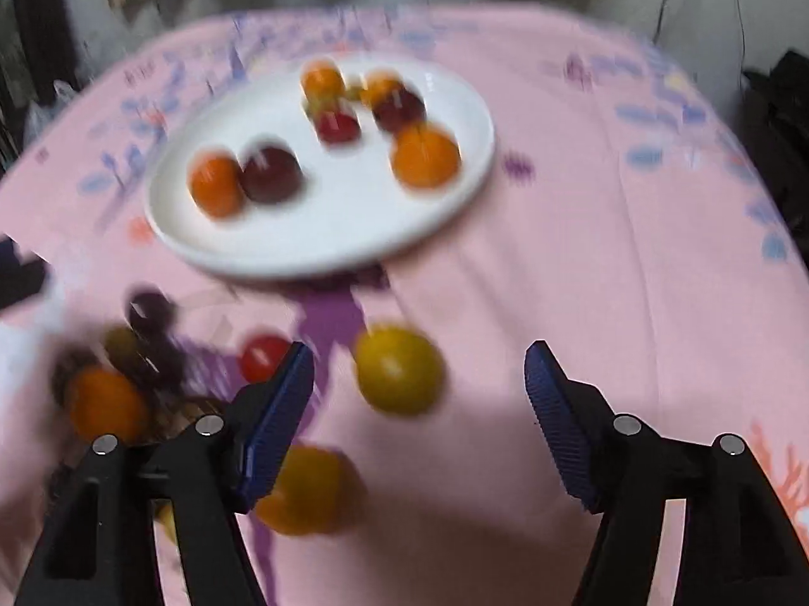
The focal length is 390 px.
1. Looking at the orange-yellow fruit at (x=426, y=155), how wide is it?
~0.043 metres.
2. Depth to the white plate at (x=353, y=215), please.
~0.240 metres.
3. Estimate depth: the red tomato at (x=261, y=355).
~0.162 metres.
